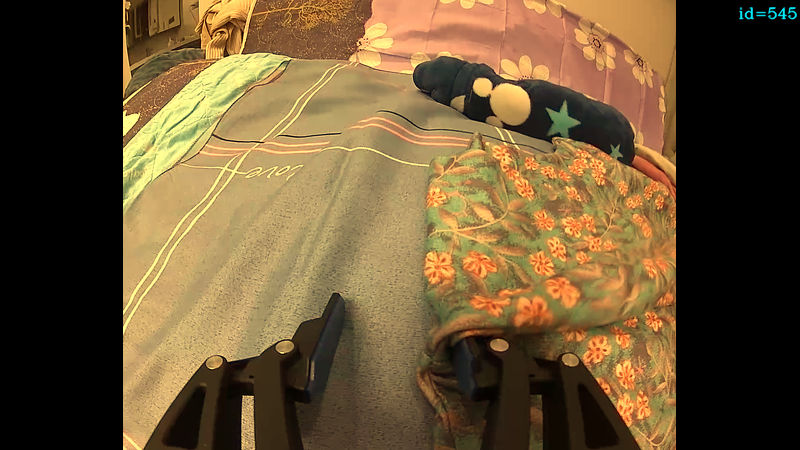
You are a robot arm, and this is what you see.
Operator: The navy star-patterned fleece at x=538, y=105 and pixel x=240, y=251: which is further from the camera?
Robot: The navy star-patterned fleece at x=538, y=105.
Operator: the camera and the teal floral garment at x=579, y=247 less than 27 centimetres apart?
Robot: Yes.
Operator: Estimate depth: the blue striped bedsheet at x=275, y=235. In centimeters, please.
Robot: About 15 centimetres.
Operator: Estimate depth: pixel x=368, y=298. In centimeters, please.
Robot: About 12 centimetres.
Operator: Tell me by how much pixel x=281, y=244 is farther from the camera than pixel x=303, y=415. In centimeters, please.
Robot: About 7 centimetres.
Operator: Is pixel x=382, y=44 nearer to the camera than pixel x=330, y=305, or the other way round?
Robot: Pixel x=330, y=305.
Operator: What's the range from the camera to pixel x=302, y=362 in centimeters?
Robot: About 7 centimetres.
